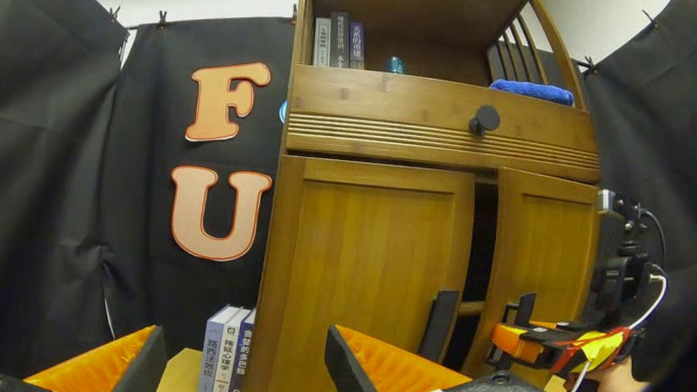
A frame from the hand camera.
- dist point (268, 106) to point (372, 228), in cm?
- 72.1 centimetres
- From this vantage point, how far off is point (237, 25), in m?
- 1.030 metres
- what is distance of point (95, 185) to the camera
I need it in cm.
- 75.6 centimetres
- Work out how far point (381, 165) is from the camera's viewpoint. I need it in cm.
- 45.5 centimetres
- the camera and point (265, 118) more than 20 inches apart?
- Yes
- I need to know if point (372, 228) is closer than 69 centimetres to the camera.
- Yes
